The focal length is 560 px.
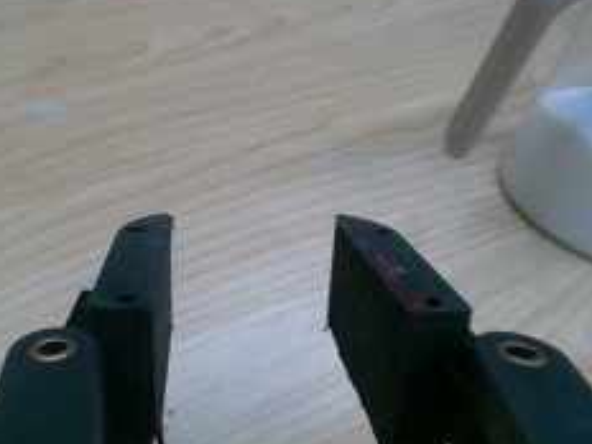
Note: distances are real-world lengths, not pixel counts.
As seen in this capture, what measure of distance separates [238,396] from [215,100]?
180 mm

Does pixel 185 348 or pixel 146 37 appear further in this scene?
pixel 146 37

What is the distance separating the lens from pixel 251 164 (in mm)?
265

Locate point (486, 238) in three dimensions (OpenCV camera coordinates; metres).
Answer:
(0.087, 0.008, 0.278)

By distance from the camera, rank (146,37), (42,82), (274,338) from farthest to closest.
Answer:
1. (146,37)
2. (42,82)
3. (274,338)

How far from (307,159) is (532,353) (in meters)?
0.217

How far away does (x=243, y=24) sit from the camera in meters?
0.394

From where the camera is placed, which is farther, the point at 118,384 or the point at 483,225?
the point at 483,225

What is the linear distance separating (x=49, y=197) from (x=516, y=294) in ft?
0.647

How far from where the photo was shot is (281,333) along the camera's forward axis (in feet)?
0.637

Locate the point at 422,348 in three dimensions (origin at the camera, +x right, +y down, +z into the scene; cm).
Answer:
(1.6, 1.6, 7.5)

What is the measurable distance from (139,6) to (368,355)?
0.346 m

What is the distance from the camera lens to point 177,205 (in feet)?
0.741

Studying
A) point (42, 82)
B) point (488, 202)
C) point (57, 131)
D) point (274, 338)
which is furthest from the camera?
point (488, 202)

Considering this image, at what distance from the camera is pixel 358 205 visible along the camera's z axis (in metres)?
0.266

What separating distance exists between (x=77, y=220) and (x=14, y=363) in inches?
5.95

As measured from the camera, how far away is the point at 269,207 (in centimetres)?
24.4

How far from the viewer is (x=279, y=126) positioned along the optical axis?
300 millimetres

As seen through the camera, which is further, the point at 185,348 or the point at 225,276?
the point at 225,276

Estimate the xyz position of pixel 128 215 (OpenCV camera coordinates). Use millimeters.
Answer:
(-66, -3, 212)

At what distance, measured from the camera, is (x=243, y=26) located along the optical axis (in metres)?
0.391

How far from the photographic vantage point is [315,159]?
286 millimetres

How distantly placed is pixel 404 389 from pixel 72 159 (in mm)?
192
